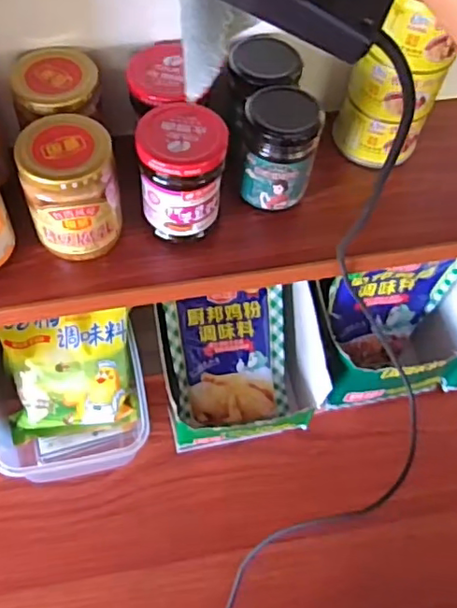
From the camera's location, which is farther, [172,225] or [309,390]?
[309,390]

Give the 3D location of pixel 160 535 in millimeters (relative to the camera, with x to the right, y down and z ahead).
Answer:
(-75, 257, 616)

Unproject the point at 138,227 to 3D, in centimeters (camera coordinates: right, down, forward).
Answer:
(-7.3, -6.2, 46.5)

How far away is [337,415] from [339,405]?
2.2cm

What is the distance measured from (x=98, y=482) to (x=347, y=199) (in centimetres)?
40.5

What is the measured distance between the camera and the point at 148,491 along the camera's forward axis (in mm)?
636

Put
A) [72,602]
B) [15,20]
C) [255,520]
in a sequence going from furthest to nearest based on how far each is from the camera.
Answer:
[255,520], [72,602], [15,20]

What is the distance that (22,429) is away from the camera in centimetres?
62.7

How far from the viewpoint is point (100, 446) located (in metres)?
0.644

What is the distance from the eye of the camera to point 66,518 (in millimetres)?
607

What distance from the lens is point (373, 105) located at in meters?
0.477

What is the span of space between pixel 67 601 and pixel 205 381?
0.270 m

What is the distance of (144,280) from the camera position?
487mm

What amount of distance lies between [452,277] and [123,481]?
1.404 ft

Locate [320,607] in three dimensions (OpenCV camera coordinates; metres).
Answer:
(0.098, 0.325, 0.600)

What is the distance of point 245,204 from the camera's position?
0.481 metres

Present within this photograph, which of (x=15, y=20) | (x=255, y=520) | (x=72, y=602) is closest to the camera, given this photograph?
(x=15, y=20)

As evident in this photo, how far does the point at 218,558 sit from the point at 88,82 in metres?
0.491

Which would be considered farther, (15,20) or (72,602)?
(72,602)

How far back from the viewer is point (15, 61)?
0.442 meters

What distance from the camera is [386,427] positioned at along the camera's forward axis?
0.687 m

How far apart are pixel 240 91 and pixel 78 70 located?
12.8 cm
